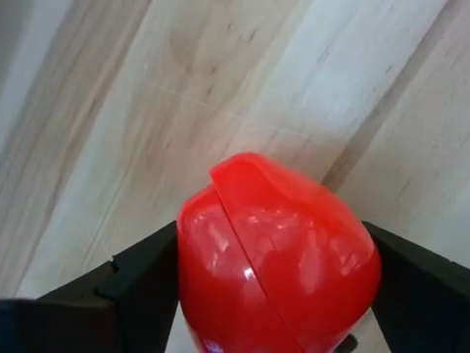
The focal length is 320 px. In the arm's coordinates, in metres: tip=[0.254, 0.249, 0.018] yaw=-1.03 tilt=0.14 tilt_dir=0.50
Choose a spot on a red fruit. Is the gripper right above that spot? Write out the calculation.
Red fruit: at (278, 267)
Going straight down, the gripper lands at: (269, 235)
Offset right in the image ≈ -0.001 m
Offset up in the image ≈ 0.005 m (measured parallel to the ground, though from here the point appears below the landing spot)
Image right, in the arm's axes = (cos(yaw), sin(yaw)) = (cos(-1.03), sin(-1.03)) = (0.515, -0.857)
Image up, in the arm's axes = (-sin(yaw), cos(yaw)) = (0.857, 0.515)
Move = offset right · image right + offset up · image up = -0.001 · (0.515, -0.857) + 0.005 · (0.857, 0.515) = (0.004, 0.003) m
Goal = tip + move = (0.254, 0.249) + (0.004, 0.003) = (0.258, 0.252) m
Distance to move = √(0.004² + 0.003²) = 0.005 m
Lined up (within 0.02 m)? 0.005 < 0.02, so yes
